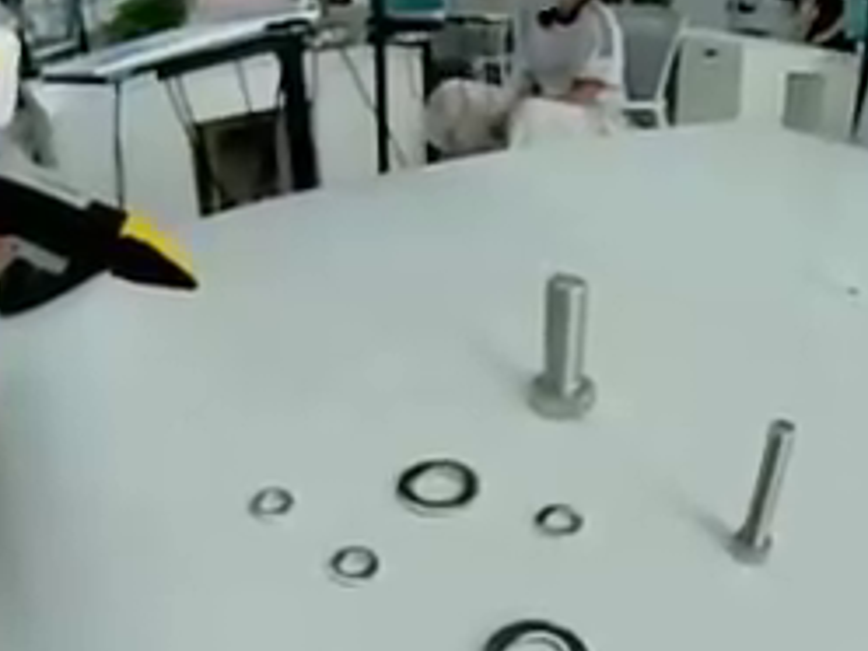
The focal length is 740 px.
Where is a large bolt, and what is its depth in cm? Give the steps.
Position in the image: (565, 390)
Edge pixels: (561, 274), (561, 418)
Span in the image = 418 - 274 = 144 px
Physical span ≈ 7.0 cm
Distance = focal length * physical span / span in the image = 740 * 7.0 / 144 = 36.0 cm
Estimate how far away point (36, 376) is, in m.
0.411
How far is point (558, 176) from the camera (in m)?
0.745
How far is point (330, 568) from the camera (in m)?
0.274
